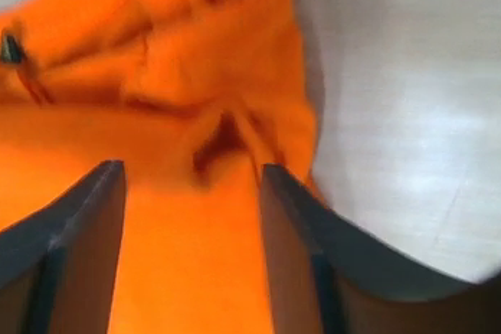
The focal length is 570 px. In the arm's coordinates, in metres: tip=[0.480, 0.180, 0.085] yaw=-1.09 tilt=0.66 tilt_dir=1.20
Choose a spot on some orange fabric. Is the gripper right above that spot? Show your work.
Orange fabric: pixel (163, 48)
Spot straight below the gripper: (240, 124)
Offset right in the picture ~ -0.024 m
Offset up in the picture ~ 0.023 m
Picture right, in the arm's axes = (cos(yaw), sin(yaw)) = (cos(-1.09), sin(-1.09)) = (0.462, -0.887)
Picture up, in the arm's axes = (-sin(yaw), cos(yaw)) = (0.887, 0.462)
Move = offset right * picture right + offset up * picture up = -0.024 * (0.462, -0.887) + 0.023 * (0.887, 0.462) = (0.009, 0.032) m
Goal = tip + move = (0.480, 0.180) + (0.009, 0.032) = (0.489, 0.212) m
Length of the move = sqrt(0.009**2 + 0.032**2) = 0.033 m
Lined up (within 0.02 m)? 0.033 >= 0.02, so no
